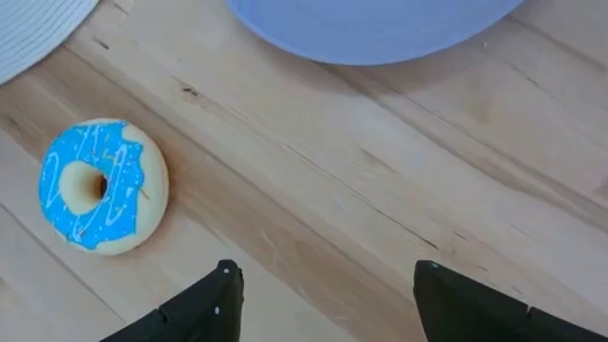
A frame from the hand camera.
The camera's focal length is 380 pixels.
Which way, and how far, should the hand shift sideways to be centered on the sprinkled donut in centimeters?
Left by 12.9 cm.
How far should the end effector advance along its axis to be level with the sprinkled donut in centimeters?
13.0 cm.
